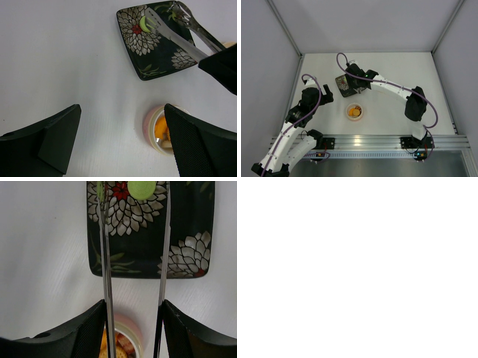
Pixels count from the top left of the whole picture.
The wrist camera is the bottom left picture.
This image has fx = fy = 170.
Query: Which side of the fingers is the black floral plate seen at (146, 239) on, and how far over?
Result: 1.9 cm to the right.
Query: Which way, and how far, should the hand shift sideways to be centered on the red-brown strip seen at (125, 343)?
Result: 1.6 cm to the left.
